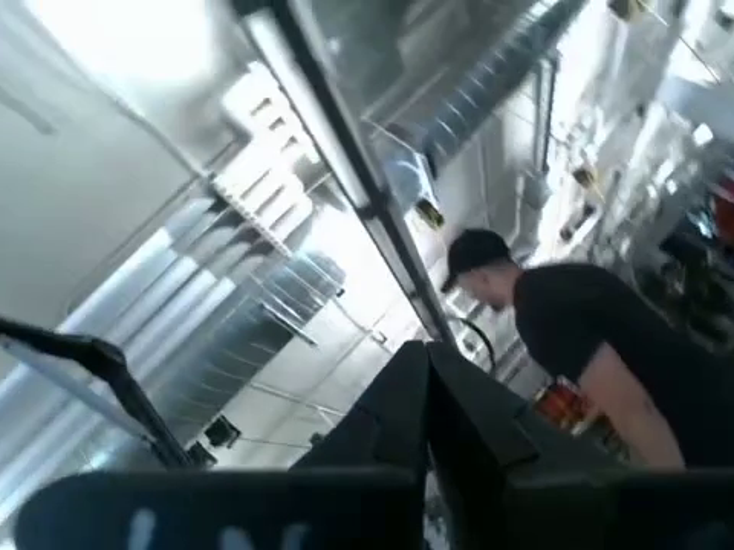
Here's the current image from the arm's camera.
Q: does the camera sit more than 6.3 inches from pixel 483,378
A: no
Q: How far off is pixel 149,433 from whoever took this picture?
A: roughly 34.2 inches
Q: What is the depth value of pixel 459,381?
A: roughly 3.1 inches
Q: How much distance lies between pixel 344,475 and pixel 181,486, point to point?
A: roughly 0.4 inches
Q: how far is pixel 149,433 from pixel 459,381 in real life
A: roughly 36.1 inches
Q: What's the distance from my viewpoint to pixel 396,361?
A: roughly 3.5 inches
